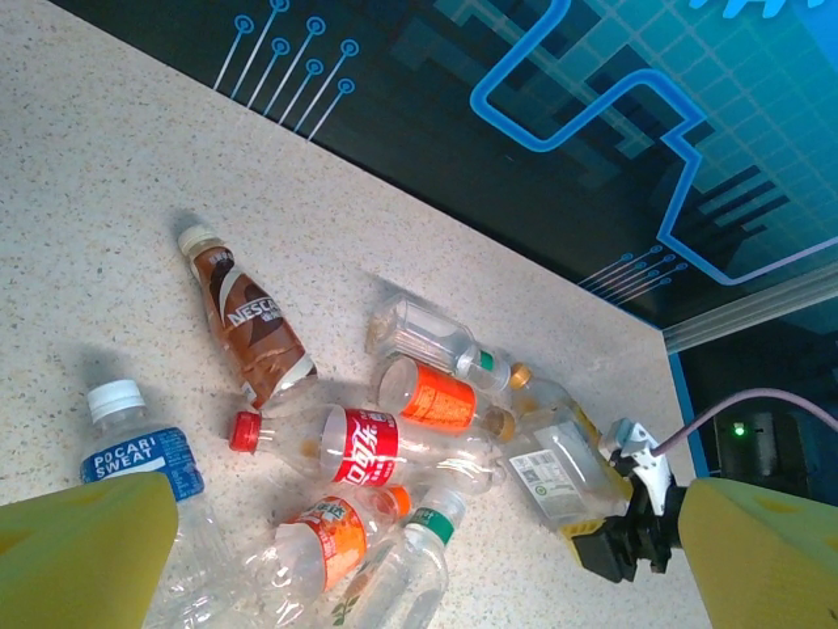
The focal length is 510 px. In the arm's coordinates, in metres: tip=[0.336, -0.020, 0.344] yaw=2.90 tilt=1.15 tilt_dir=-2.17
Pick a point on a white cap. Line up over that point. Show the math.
White cap: at (114, 396)
Spot straight below the gripper: (102, 585)
Error right in the picture ≈ -0.033 m, ignoring height (the point only appears right of the landing spot because of the viewpoint)
Error up in the picture ≈ 0.104 m
Picture right, in the arm's axes = (cos(yaw), sin(yaw)) = (cos(2.90), sin(2.90)) = (-0.971, 0.239)
Picture up, in the arm's axes = (-sin(yaw), cos(yaw)) = (-0.239, -0.971)
Move = error right × picture right + error up × picture up = -0.033 × (-0.971, 0.239) + 0.104 × (-0.239, -0.971) = (0.007, -0.109) m
New position = tip + move = (0.336, -0.020) + (0.007, -0.109) = (0.343, -0.129) m
Distance to move = √(0.007² + (-0.109)²) = 0.109 m
Lined up before the move (within 0.02 m)? 0.109 ≥ 0.02, so no
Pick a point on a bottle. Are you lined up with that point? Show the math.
Bottle: at (271, 363)
Spot straight below the gripper: (102, 585)
Error right in the picture ≈ 0.060 m
Error up in the picture ≈ 0.150 m
Picture right, in the arm's axes = (cos(yaw), sin(yaw)) = (cos(2.90), sin(2.90)) = (-0.971, 0.239)
Picture up, in the arm's axes = (-sin(yaw), cos(yaw)) = (-0.239, -0.971)
Move = error right × picture right + error up × picture up = 0.060 × (-0.971, 0.239) + 0.150 × (-0.239, -0.971) = (-0.094, -0.131) m
New position = tip + move = (0.336, -0.020) + (-0.094, -0.131) = (0.242, -0.151) m
Distance to move = √((-0.094)² + (-0.131)²) = 0.161 m
Lined up (within 0.02 m)? 0.161 ≥ 0.02, so no
